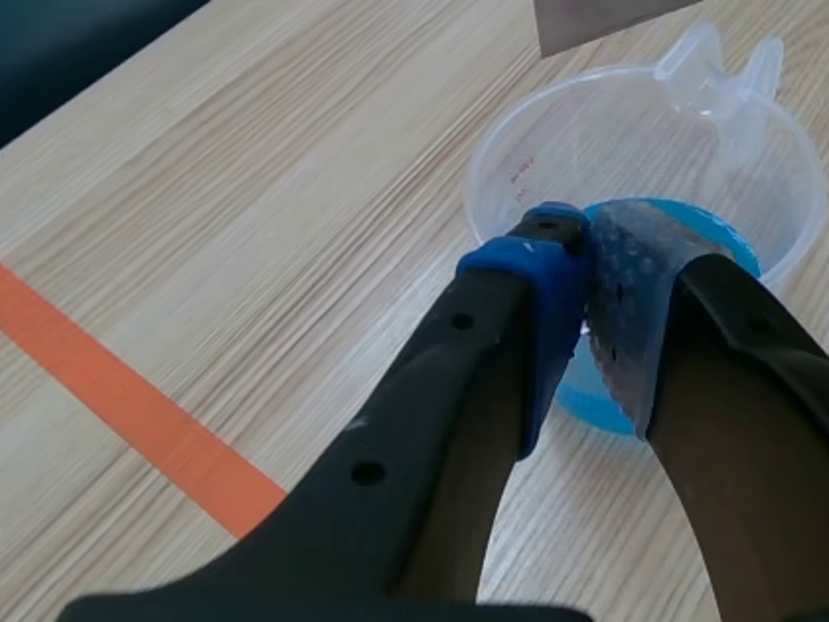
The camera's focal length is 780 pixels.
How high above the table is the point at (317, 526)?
175mm
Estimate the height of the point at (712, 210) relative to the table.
37mm
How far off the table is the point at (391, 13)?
0mm
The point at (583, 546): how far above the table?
0mm
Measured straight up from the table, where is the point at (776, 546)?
149mm
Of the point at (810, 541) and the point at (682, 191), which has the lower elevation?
the point at (682, 191)
